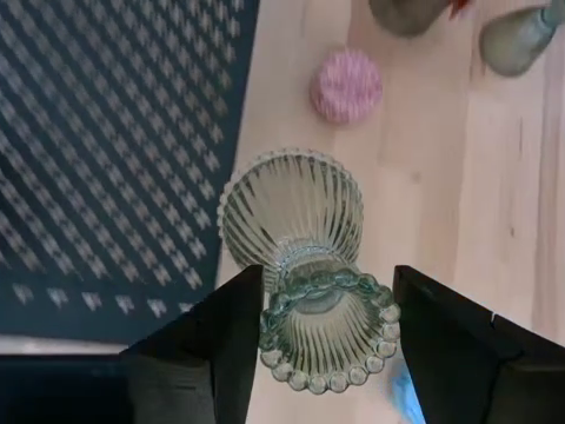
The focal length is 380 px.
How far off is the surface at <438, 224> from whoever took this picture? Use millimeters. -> About 379 mm.
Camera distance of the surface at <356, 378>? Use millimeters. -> The camera is 104 mm from the surface at <356, 378>.
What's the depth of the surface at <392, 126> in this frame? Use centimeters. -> 38.1 cm or so.
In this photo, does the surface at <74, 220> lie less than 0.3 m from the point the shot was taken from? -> yes
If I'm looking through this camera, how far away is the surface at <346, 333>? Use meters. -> Depth: 0.104 m.
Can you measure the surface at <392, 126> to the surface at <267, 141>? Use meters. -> Around 0.128 m.
